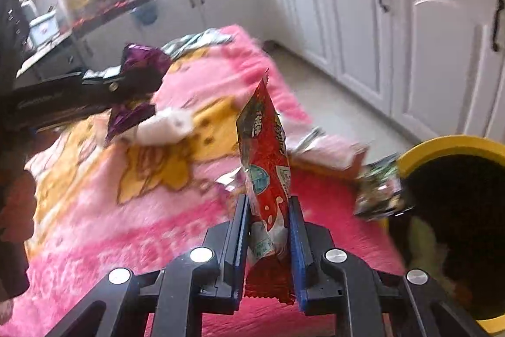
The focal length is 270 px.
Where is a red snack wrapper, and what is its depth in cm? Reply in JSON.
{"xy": [265, 156], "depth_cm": 12.8}
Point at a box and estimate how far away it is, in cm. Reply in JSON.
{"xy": [314, 148], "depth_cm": 25.8}
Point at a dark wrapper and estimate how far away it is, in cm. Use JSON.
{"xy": [380, 192], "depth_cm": 22.4}
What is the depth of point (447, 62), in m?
0.589
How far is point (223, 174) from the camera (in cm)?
30.6
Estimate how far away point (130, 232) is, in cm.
26.7
